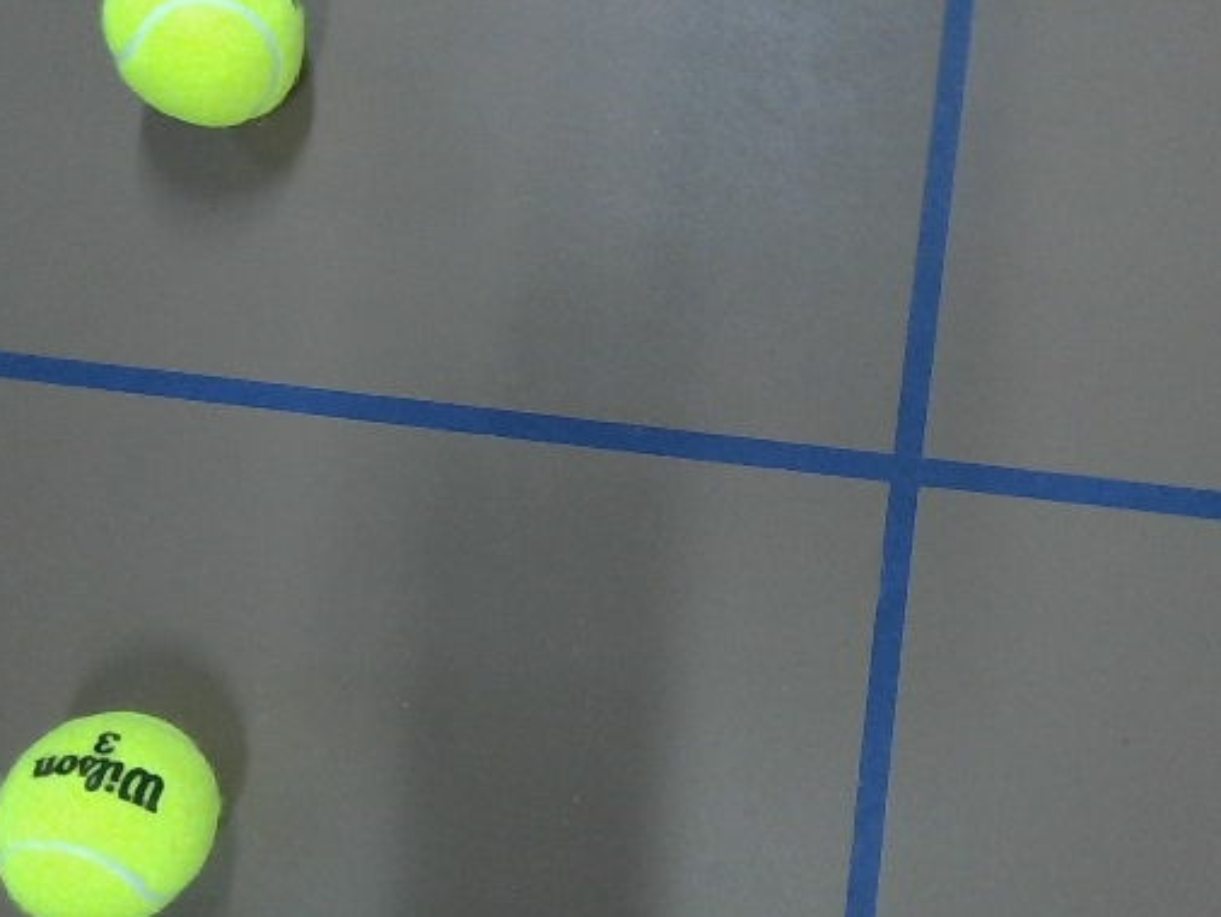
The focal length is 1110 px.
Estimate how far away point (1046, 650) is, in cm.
37.6
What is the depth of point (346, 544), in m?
0.406
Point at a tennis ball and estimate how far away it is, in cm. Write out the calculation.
Location: (107, 812)
Opposite edges: (30, 748), (175, 893)
Size in the image = √((175 − 30)² + (893 − 748)²) = 205 px
True size ≈ 6.8 cm
Depth = focal length × true size / size in the image = 1110 × 6.8 / 205 = 36.8 cm
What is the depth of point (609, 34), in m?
0.412
